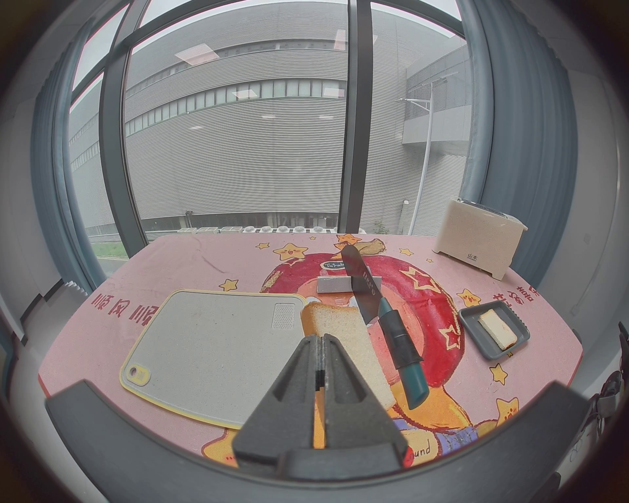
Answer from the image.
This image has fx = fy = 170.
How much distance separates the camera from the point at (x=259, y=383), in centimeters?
16.2cm

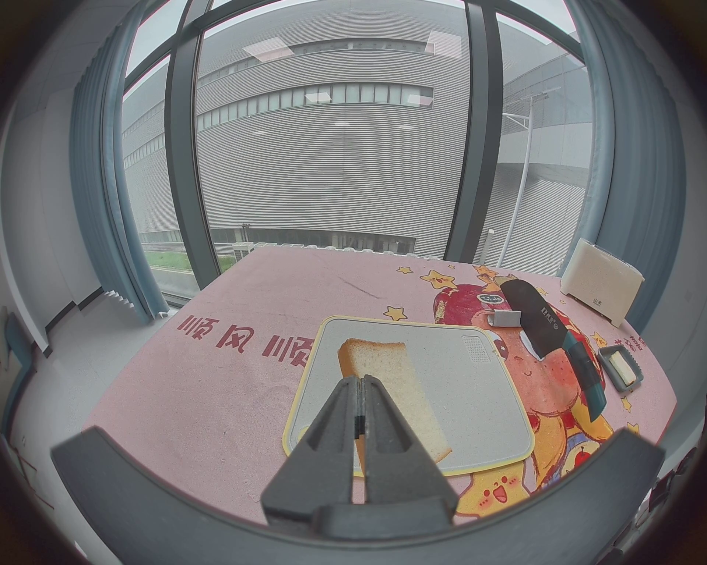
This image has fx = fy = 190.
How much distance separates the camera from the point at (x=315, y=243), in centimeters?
90.7cm

